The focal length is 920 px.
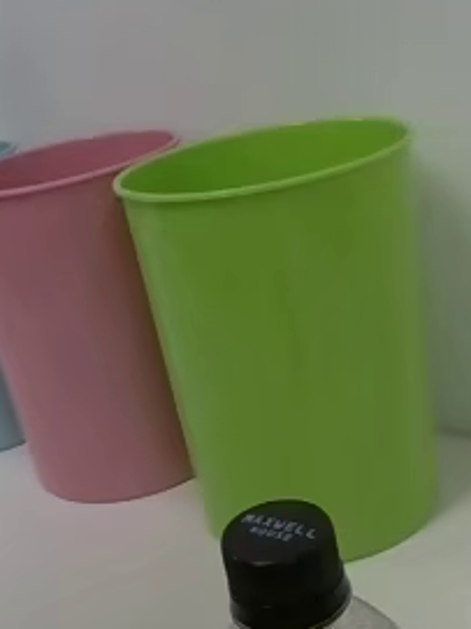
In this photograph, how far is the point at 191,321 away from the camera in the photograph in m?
0.474

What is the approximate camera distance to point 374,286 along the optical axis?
0.461 m

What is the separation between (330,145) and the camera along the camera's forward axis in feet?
1.821

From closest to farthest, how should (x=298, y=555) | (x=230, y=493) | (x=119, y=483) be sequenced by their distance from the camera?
(x=298, y=555)
(x=230, y=493)
(x=119, y=483)

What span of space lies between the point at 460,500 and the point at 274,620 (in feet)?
1.145

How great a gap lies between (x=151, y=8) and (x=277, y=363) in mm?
297

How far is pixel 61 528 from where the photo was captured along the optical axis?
0.598 m

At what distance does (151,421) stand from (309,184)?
23.2 centimetres

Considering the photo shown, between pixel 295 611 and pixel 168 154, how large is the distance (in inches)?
14.98

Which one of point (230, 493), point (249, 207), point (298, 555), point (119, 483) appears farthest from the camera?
point (119, 483)

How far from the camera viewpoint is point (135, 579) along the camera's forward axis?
529 millimetres

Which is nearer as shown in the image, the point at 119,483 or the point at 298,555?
the point at 298,555

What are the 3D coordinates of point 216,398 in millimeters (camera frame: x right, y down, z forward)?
(-10, 45, 487)

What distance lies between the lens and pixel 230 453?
1.640ft

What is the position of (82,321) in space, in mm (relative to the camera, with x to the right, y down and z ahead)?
(-94, 5, 566)

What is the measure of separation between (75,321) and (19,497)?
160 millimetres

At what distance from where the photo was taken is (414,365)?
499 millimetres

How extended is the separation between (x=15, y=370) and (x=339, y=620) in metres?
0.409

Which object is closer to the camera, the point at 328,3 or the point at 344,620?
the point at 344,620

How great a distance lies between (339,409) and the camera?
1.564ft

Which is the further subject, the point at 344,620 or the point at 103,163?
the point at 103,163

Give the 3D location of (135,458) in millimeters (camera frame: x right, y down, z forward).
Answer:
(-66, 96, 603)

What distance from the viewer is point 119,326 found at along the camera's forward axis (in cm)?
57.2
